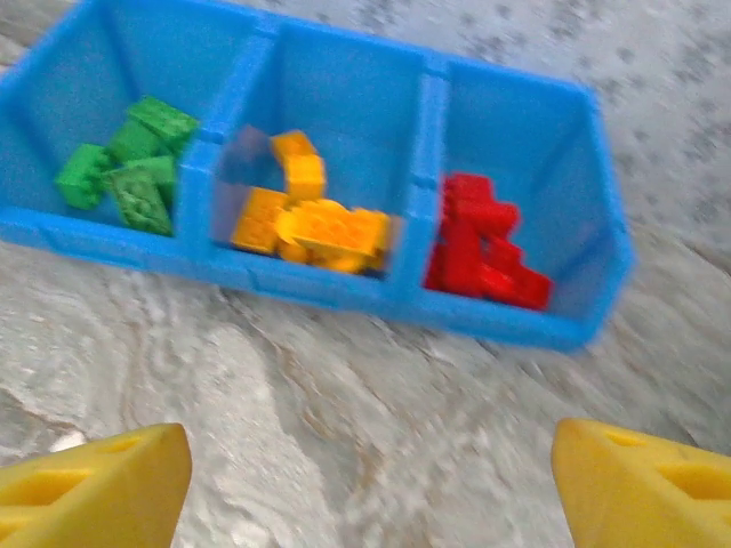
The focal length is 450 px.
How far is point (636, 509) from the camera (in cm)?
6.6
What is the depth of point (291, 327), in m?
0.364
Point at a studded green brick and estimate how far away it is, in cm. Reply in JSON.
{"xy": [171, 125], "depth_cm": 41.9}
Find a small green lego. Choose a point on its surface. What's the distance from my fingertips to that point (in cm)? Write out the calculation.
Where the fingertips would meet: pixel (372, 443), depth ~ 9.3 cm
Small green lego: pixel (133, 143), depth ~ 40.6 cm
Forward = object depth - fingertip depth = 40.6 - 9.3 = 31.3 cm
Right of the fingertips ~ -21.6 cm
Down from the fingertips ~ -15.6 cm
Total distance = sqrt(forward**2 + right**2 + down**2) = sqrt(31.3**2 + (-21.6)**2 + (-15.6)**2) = 41.1 cm
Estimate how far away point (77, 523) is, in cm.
6.0
